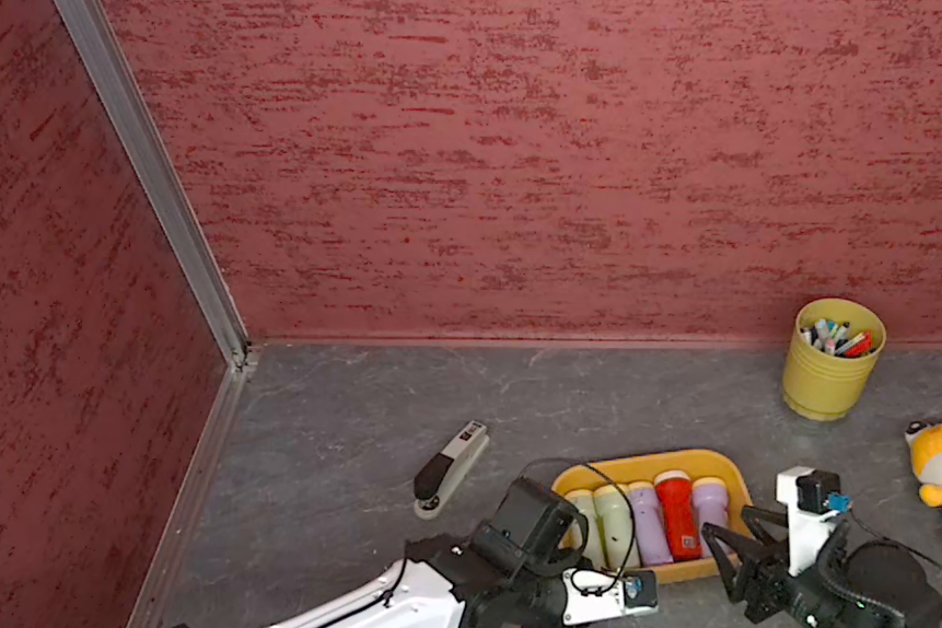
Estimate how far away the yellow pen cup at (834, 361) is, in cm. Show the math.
Real span ~ 17.6 cm
Edges: (819, 424), (848, 298)
Apparent span = sqrt((848 - 819)**2 + (424 - 298)**2) = 129 px
Focal length ~ 790 px
Depth = focal length * real span / apparent span = 790 * 17.6 / 129 = 107.8 cm
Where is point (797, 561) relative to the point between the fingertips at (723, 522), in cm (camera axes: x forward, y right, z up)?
-7.8, 5.3, -2.6
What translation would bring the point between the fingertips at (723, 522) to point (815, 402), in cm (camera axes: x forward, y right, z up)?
30.3, 18.3, 12.9
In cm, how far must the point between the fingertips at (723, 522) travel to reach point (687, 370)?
44.9
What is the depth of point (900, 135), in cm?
98.5
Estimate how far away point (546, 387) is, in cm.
118.8
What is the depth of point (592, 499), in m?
0.999
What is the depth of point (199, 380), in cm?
117.9
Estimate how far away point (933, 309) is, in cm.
121.6
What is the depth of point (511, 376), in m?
1.204
